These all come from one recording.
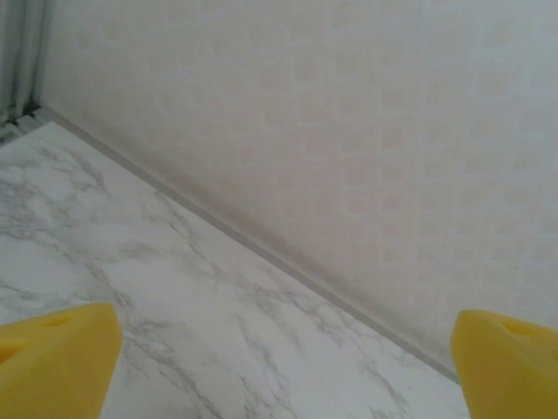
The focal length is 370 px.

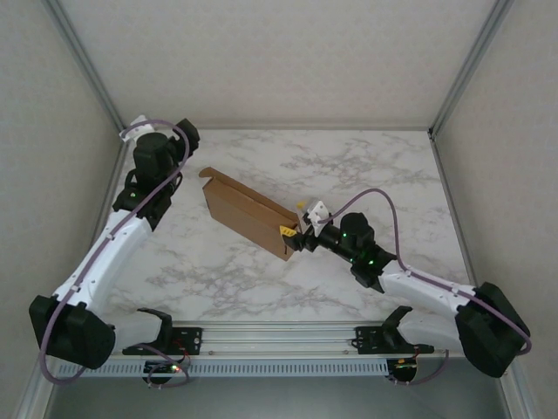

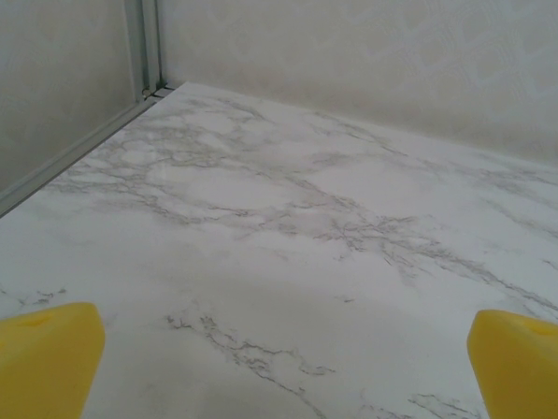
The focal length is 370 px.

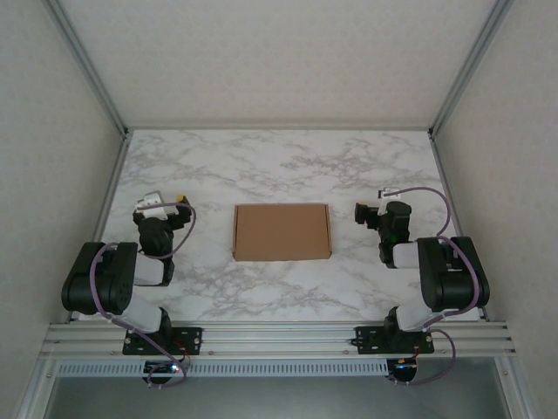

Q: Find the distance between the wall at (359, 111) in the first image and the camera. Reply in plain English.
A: Looking through the camera, the wall at (359, 111) in the first image is about 16.6 inches away.
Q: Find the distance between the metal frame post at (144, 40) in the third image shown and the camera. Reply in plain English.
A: The metal frame post at (144, 40) in the third image shown appears at a camera distance of 18.2 inches.
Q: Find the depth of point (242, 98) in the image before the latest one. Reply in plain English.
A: Point (242, 98) in the image before the latest one lies at roughly 18.0 inches from the camera.
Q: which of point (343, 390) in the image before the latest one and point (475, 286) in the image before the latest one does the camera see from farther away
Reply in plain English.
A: In terms of distance to the camera, between point (343, 390) in the image before the latest one and point (475, 286) in the image before the latest one the larger belongs to point (475, 286) in the image before the latest one.
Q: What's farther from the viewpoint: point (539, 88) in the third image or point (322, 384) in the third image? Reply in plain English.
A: Between point (539, 88) in the third image and point (322, 384) in the third image, the more distant from the lens is point (539, 88) in the third image.
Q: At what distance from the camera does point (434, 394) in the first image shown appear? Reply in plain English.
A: From the look of it, point (434, 394) in the first image shown is 23.0 inches from the camera.
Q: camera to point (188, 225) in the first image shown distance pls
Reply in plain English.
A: Looking through the camera, point (188, 225) in the first image shown is about 20.9 inches away.
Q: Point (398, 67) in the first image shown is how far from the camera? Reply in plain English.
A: Along the camera's viewing axis, point (398, 67) in the first image shown is 15.1 inches out.
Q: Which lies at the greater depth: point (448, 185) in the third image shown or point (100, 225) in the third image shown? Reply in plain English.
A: Comparing point (100, 225) in the third image shown and point (448, 185) in the third image shown, the more distant object is point (448, 185) in the third image shown.
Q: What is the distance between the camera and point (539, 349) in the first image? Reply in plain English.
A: Measured from the camera, point (539, 349) in the first image is 2.7 inches away.
